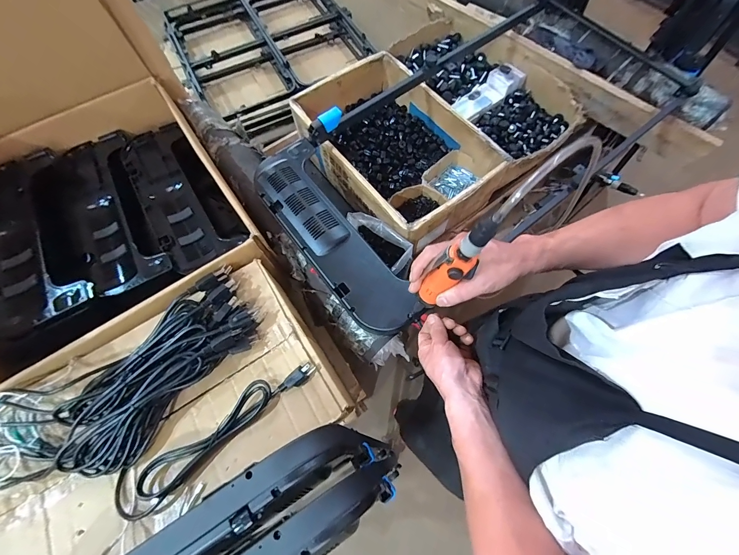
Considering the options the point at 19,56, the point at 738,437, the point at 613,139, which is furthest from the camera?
the point at 613,139

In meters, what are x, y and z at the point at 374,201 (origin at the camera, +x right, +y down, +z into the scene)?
(0.013, -0.182, 0.752)

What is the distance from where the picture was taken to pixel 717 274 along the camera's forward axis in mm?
242

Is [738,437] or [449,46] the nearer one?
[738,437]

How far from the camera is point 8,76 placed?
66.9cm

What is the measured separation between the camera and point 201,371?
1.750ft

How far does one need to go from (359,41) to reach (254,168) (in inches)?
67.44

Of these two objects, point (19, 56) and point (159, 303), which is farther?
point (19, 56)

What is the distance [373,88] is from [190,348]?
0.929 metres

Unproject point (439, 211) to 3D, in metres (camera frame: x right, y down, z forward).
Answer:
(0.159, -0.151, 0.713)

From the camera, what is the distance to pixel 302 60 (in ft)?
6.487

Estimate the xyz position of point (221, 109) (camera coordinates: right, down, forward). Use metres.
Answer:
(-0.888, -1.006, 1.875)

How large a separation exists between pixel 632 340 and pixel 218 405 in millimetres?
577

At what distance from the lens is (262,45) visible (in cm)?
201.6

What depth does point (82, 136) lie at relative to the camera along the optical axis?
2.638 ft

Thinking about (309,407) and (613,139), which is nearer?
(309,407)

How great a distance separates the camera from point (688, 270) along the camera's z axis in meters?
0.259

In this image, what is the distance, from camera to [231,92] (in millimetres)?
1894

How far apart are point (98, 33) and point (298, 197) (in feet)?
1.884

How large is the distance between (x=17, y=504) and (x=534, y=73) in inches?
58.57

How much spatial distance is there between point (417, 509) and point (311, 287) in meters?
1.155

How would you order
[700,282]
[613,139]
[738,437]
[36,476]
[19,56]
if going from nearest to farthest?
[738,437] < [700,282] < [36,476] < [19,56] < [613,139]

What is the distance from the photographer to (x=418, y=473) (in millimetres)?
1279
